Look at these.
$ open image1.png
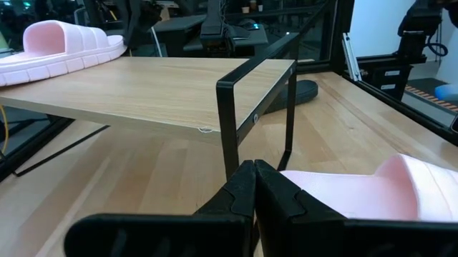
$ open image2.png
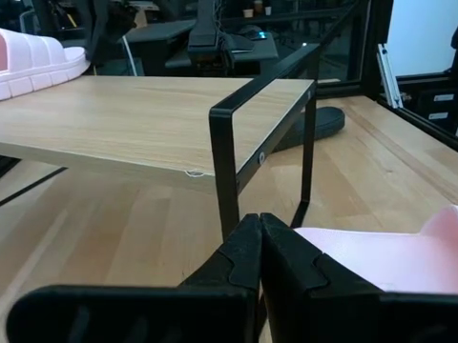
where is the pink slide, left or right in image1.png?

left

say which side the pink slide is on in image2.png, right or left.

left

